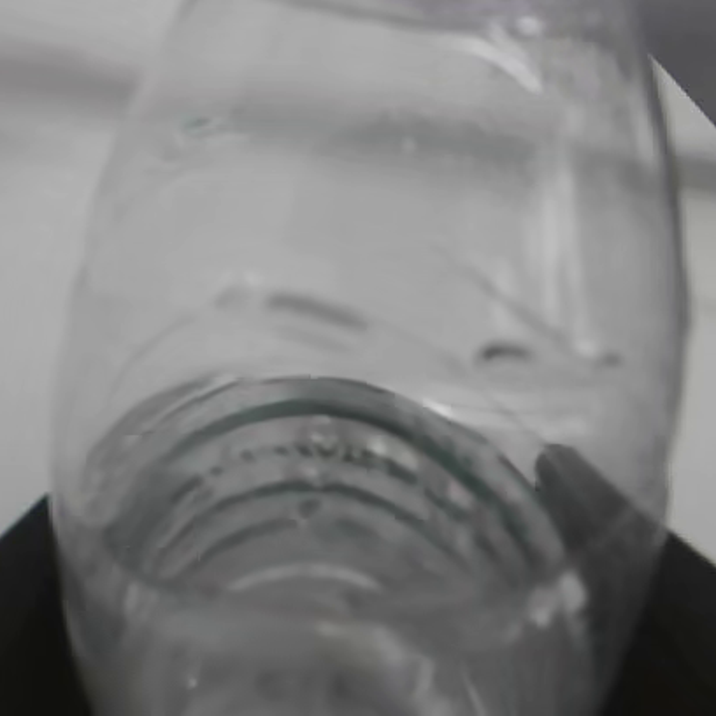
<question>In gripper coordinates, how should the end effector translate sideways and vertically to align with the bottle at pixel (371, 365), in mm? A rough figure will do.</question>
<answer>Right: 14 mm, then down: 40 mm.</answer>
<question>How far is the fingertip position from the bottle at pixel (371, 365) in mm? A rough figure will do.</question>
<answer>Roughly 129 mm.</answer>
